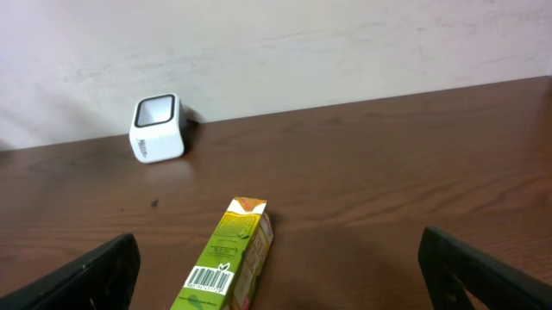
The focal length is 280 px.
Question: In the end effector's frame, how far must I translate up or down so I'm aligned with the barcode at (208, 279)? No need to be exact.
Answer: down: 0.11 m

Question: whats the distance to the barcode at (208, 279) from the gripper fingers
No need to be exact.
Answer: 0.15 m

